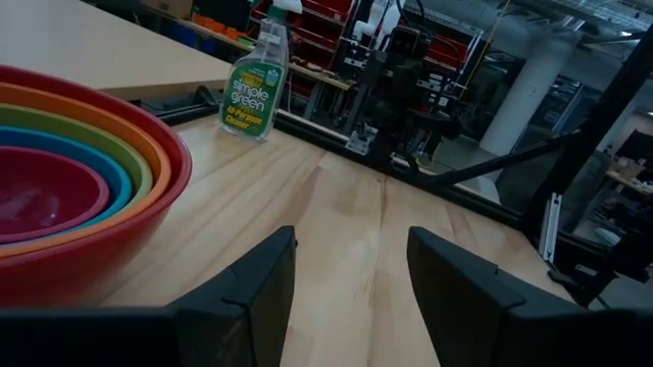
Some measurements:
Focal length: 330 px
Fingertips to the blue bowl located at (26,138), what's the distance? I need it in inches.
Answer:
About 11.9 in.
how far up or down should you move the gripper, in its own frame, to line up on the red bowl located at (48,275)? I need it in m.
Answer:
Move 0.030 m down.
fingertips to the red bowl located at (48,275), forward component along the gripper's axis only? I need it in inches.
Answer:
Roughly 1.0 in ahead of the tips.
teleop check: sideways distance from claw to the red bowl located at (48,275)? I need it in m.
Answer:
0.133 m left or so.
